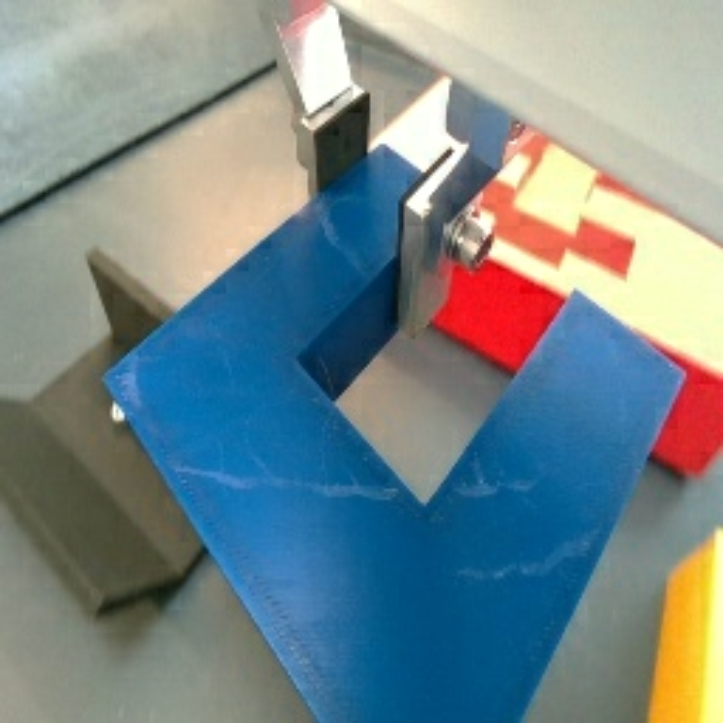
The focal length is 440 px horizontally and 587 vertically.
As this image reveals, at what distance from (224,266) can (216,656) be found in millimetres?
193

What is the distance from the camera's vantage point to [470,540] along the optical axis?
0.307 feet

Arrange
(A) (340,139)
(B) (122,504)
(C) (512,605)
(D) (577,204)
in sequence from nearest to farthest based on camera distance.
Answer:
(C) (512,605) < (A) (340,139) < (B) (122,504) < (D) (577,204)

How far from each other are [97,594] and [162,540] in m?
0.044

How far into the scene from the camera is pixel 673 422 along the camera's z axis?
8.58 inches

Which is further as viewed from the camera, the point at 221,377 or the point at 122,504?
the point at 122,504

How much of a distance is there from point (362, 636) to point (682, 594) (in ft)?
0.562

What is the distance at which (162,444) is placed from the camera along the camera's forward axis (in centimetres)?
10.3

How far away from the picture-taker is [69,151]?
35.1 centimetres

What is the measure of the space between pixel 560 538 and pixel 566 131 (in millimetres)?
62

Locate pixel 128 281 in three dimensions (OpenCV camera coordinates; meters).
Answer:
(-0.113, -0.030, 0.220)

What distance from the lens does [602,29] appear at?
0.188ft

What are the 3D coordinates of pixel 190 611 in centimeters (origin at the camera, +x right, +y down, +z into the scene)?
(-6.9, 8.0, 18.6)

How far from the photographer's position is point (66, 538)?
0.537ft

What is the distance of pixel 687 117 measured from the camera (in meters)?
0.054

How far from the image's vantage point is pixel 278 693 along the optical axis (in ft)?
0.561

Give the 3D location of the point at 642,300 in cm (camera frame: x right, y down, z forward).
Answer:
(14.6, -2.3, 22.1)

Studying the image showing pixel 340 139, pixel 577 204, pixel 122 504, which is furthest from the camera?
pixel 577 204

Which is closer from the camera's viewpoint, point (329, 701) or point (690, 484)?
point (329, 701)

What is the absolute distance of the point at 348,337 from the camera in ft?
0.417

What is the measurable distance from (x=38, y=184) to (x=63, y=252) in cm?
6.4

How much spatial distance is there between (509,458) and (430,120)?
0.263 metres

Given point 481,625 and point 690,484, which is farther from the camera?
point 690,484
